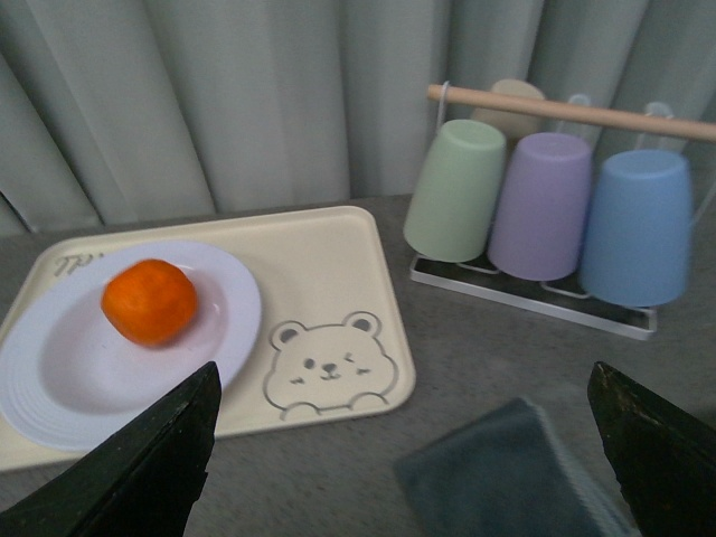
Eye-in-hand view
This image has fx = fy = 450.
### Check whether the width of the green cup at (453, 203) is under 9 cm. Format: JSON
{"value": true}

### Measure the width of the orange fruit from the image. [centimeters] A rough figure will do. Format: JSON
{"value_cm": 7}

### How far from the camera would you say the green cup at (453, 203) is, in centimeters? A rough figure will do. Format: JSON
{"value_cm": 37}

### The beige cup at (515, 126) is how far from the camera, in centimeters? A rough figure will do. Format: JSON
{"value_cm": 39}

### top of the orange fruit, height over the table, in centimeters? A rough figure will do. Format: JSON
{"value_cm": 7}

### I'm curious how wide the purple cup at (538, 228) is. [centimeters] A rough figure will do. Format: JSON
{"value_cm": 7}

